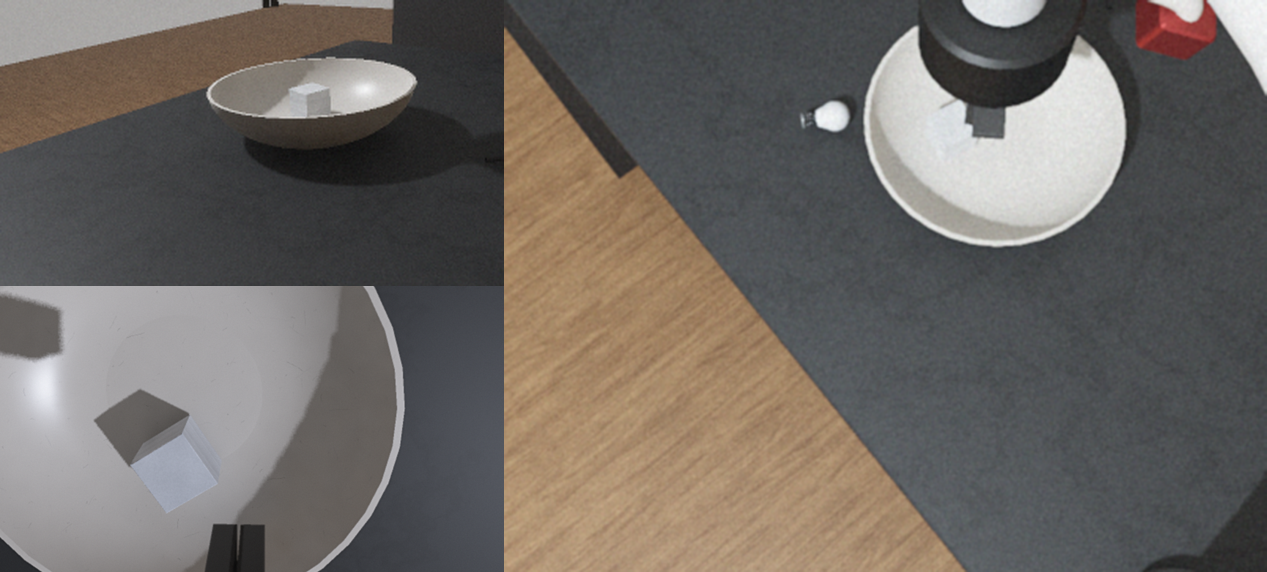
**If I'm looking through this camera, how far away is the block seen at (177,464)? Tell me briefly.**
Maybe 0.222 m.

**If I'm looking through this camera, how far away is the bowl seen at (151,357)? Tell me briefly.**
Maybe 0.236 m.

**If I'm looking through this camera, how far away is the spot at (174,484)? Tell me briefly.**
Maybe 0.225 m.

**If I'm looking through this camera, how far away is the spot at (151,444)? Tell me briefly.**
Maybe 0.233 m.

**If I'm looking through this camera, how far away is the spot at (192,549)? Tell me briefly.**
Maybe 0.251 m.

**If I'm looking through this camera, how far away is the spot at (257,507)? Tell me briefly.**
Maybe 0.251 m.

**Checking: how far is the spot at (36,346) from my camera right now? Tell me briefly.**
Depth: 0.224 m.

